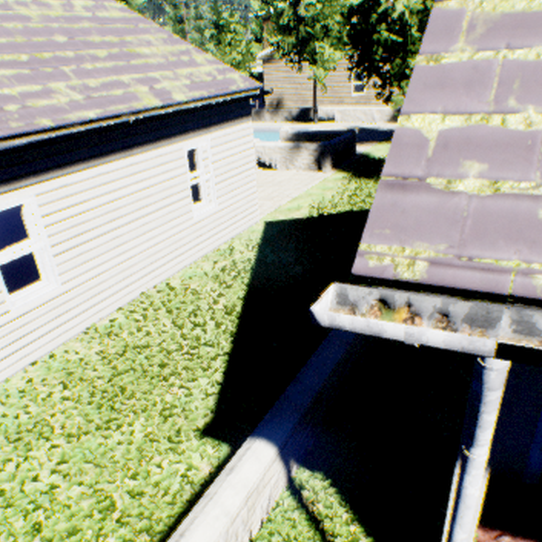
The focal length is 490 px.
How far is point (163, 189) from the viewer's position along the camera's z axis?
10717 mm

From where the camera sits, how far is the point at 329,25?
30245mm

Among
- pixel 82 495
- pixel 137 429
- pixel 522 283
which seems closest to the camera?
pixel 522 283

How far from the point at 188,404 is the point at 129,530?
2183 millimetres

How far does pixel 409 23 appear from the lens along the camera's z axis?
14.9 metres

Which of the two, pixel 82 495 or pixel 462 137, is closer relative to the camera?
pixel 462 137

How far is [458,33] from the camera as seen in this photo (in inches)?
99.0

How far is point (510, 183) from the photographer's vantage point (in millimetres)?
2028

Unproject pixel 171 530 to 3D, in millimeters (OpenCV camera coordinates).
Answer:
(-1053, 2742, 4818)

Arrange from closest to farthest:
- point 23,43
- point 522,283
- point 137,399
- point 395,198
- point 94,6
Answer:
point 522,283 → point 395,198 → point 137,399 → point 23,43 → point 94,6

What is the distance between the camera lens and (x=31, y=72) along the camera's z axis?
8.48m

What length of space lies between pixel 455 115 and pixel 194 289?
28.2 feet

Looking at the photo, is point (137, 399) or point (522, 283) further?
point (137, 399)

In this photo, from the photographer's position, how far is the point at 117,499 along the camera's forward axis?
17.2ft

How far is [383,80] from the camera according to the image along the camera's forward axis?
17506 mm

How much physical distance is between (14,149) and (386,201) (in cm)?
653

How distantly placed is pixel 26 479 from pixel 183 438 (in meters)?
1.91

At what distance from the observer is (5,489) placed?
5.43 m

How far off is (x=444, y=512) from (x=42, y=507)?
4.42 meters

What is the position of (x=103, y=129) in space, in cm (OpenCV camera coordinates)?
(-275, -224, 856)

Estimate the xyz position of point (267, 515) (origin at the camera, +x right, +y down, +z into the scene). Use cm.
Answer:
(-3, 260, 488)

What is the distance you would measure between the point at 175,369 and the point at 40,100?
15.3 ft

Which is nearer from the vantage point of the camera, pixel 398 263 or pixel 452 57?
pixel 398 263
